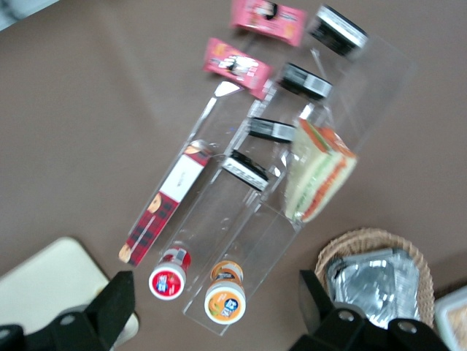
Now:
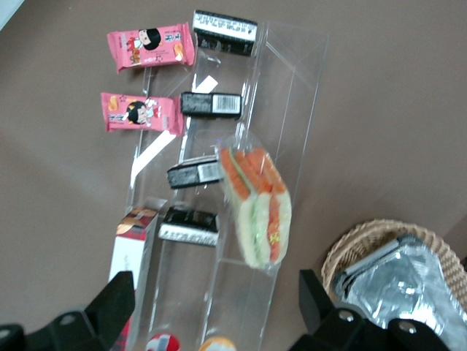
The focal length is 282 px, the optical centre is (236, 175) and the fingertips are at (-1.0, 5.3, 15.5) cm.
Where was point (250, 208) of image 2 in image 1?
[323, 161]
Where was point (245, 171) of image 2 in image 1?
[323, 136]
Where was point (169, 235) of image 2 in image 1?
[231, 167]
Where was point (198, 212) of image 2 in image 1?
[253, 161]
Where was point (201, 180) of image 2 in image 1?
[275, 136]
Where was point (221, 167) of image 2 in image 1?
[300, 129]
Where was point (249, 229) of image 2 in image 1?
[308, 180]
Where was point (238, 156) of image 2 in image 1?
[315, 126]
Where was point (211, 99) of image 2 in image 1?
[306, 77]
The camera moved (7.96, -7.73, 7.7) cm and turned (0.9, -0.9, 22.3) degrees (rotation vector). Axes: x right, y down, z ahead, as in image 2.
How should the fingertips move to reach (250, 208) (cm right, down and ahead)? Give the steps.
Match in image 1: (323, 161)
Lens distortion: small
With the camera's turn undone = (323, 161) rotated by (-0.9, 0.9, -22.3) degrees = (317, 132)
Shift in y = 132 - 208 = -76 px
Pixels from centre = 132 - 175 = -43 px
Depth = (focal length × move down - pixels from centre × move ahead) / shift = (282 × (-7.73) - (-43) × 7.7) / (-76) = (-2179.86 - (-331.1)) / (-76) = -1848.76 / (-76) = 24.3 cm
Right of the camera = (x - centre x) × depth / focal length = (250 - 236) × 24.3 / 282 = 1.2 cm
Down from the camera = (y - centre y) × depth / focal length = (208 - 175) × 24.3 / 282 = 2.8 cm
From the fingertips = (right, down, depth) - fingertips = (1.2, 2.8, 24.3) - (-1.0, 5.3, 15.5) = (2.2, -2.5, 8.8) cm
Is that point where the fingertips would close? no
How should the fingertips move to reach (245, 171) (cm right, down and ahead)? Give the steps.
Match in image 1: (323, 136)
Lens distortion: small
With the camera's turn undone = (323, 136) rotated by (-0.9, 0.9, -22.3) degrees = (307, 109)
Shift in x = 307 - 245 = 62 px
Pixels from centre = 307 - 236 = 71 px
Depth = (focal length × move right - pixels from centre × move ahead) / shift = (282 × 7.96 - 71 × 7.7) / 62 = (2244.72 - 546.7) / 62 = 1698.02 / 62 = 27.4 cm
Right of the camera = (x - centre x) × depth / focal length = (245 - 236) × 27.4 / 282 = 0.9 cm
Down from the camera = (y - centre y) × depth / focal length = (171 - 175) × 27.4 / 282 = -0.4 cm
From the fingertips = (right, down, depth) - fingertips = (0.9, -0.4, 27.4) - (-1.0, 5.3, 15.5) = (1.9, -5.7, 11.9) cm
Is that point where the fingertips would close? no
